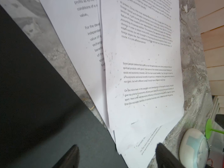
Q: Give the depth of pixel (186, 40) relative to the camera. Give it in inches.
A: Approximately 11.0 inches.
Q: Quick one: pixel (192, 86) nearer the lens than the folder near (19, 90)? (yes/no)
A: No.
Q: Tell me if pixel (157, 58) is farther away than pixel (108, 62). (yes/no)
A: Yes.
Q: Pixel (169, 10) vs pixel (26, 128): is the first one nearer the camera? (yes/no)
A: No.
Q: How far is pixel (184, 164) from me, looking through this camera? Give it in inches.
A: Approximately 9.5 inches.
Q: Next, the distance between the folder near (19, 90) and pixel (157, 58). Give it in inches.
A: Approximately 8.4 inches.
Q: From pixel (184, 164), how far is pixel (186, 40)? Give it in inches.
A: Approximately 11.8 inches.
